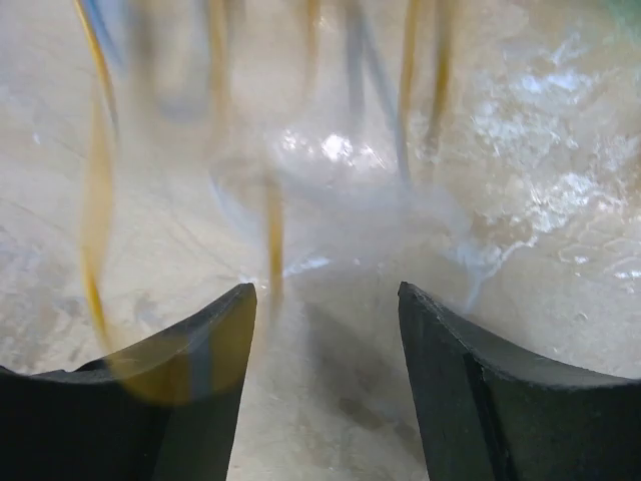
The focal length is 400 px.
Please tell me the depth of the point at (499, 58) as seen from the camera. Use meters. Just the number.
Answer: 0.146
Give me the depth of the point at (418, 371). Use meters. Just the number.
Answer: 0.118
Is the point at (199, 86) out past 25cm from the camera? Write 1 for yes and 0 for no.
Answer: 0
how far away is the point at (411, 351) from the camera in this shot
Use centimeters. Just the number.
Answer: 12.8
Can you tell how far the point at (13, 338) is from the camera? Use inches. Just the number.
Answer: 9.4
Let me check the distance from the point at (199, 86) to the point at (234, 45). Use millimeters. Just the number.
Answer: 26
